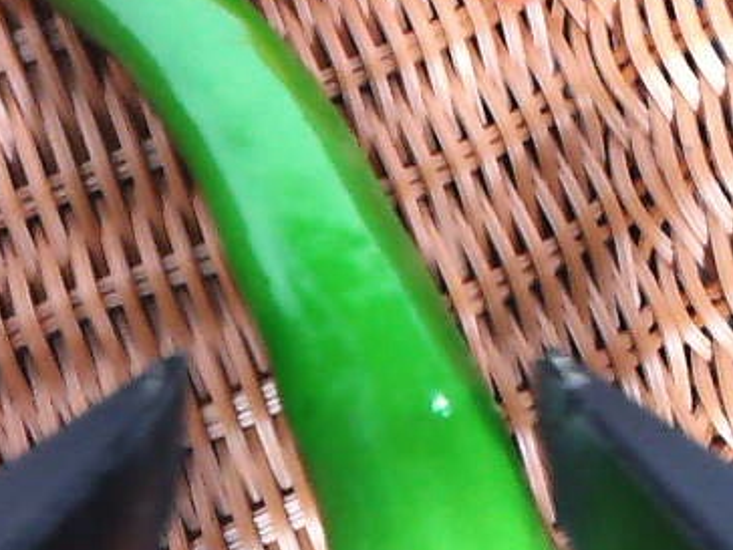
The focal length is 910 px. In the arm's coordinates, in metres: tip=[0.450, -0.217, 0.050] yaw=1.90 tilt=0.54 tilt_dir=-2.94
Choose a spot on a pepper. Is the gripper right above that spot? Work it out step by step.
Pepper: pixel (290, 238)
Spot straight below the gripper: (362, 381)
Offset right in the image ≈ -0.011 m
Offset up in the image ≈ 0.021 m
Image right, in the arm's axes = (cos(yaw), sin(yaw)) = (cos(1.90), sin(1.90)) = (-0.323, 0.946)
Image up, in the arm's axes = (-sin(yaw), cos(yaw)) = (-0.946, -0.323)
Move = offset right × image right + offset up × image up = -0.011 × (-0.323, 0.946) + 0.021 × (-0.946, -0.323) = (-0.016, -0.017) m
Target = tip + move = (0.450, -0.217) + (-0.016, -0.017) = (0.434, -0.234) m
Length of the move = √((-0.016)² + (-0.017)²) = 0.023 m
Lined up (within 0.02 m)? 0.023 ≥ 0.02, so no
